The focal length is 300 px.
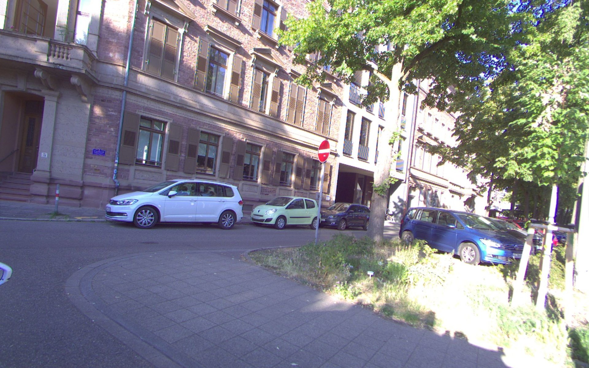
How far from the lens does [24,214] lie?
921 cm

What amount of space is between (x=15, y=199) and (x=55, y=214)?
315 centimetres

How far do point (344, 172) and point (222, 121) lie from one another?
15.9m

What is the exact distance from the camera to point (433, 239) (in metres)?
10.5

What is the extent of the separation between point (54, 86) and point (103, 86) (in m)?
1.56

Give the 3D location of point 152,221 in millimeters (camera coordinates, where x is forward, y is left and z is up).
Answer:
(9119, 4330, -863)

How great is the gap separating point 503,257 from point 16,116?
58.4 ft

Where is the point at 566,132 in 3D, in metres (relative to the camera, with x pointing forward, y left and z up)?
(4.35, -3.88, 0.83)

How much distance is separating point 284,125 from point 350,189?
12466 mm

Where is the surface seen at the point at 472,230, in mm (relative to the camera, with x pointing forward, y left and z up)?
(9308, -5435, -1133)

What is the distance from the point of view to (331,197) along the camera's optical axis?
70.9 ft

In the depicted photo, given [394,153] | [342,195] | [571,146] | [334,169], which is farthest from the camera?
[342,195]

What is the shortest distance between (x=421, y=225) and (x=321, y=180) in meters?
10.2

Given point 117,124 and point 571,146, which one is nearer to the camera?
point 571,146

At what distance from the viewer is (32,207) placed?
34.9 feet

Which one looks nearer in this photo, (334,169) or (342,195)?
(334,169)

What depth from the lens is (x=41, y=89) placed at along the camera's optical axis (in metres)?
11.1

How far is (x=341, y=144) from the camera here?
21975 millimetres

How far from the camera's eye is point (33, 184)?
11.9 meters

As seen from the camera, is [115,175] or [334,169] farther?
[334,169]

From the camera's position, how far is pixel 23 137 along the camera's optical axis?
12296 mm

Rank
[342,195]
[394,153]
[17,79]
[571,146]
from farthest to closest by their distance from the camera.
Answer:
[342,195] > [17,79] > [394,153] > [571,146]

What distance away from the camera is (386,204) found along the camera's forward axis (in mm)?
9343
